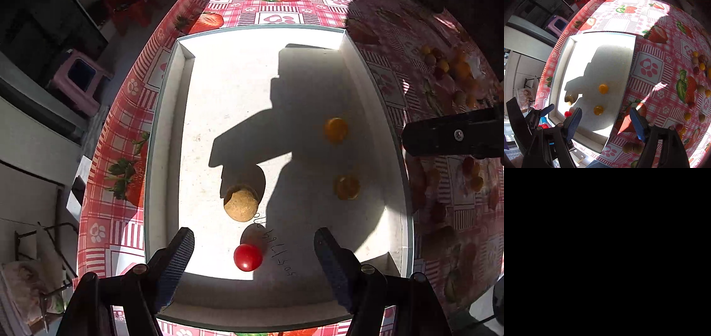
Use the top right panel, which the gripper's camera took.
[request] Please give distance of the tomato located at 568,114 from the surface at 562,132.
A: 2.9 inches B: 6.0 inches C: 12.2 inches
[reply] B
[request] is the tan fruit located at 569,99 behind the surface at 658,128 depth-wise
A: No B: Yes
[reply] B
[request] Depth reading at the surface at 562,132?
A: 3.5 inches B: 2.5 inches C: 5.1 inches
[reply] B
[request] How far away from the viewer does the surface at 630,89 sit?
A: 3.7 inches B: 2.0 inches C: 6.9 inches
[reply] C
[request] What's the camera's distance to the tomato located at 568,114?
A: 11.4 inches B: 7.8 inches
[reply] B
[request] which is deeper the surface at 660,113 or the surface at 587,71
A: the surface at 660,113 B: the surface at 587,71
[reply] B
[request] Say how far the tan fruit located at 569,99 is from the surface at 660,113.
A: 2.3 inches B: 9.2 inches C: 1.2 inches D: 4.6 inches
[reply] B
